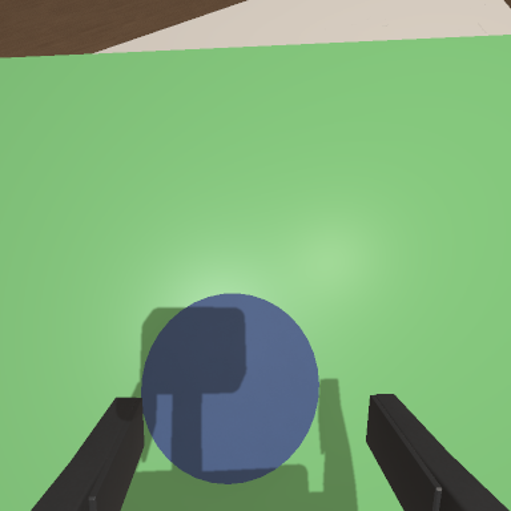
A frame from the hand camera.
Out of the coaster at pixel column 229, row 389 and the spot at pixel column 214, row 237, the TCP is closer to the coaster.
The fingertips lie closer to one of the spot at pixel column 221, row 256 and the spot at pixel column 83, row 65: the spot at pixel column 221, row 256.
